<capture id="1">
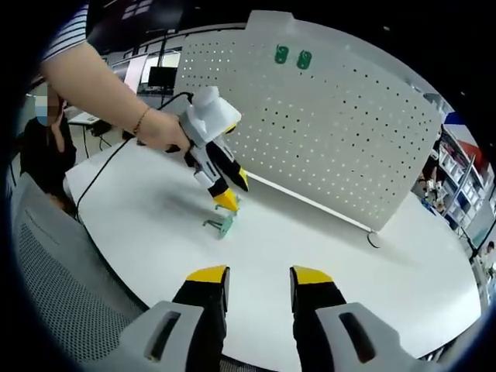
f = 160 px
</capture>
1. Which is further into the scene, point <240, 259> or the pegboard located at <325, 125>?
Probably the pegboard located at <325, 125>.
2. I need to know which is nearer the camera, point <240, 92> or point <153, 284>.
Point <153, 284> is closest.
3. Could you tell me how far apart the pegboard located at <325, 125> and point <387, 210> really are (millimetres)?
Somewhere around 262 millimeters.
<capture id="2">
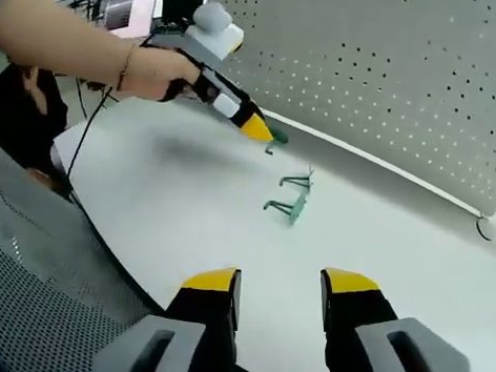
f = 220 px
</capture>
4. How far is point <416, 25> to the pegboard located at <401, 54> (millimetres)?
roughly 53 millimeters
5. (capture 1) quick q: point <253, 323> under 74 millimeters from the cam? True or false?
False
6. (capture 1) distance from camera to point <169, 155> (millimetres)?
It's about 424 millimeters away.
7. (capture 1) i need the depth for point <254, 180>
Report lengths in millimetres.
The camera is 417 millimeters from point <254, 180>.
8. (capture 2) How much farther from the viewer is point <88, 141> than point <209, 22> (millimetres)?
It's 157 millimeters farther away.
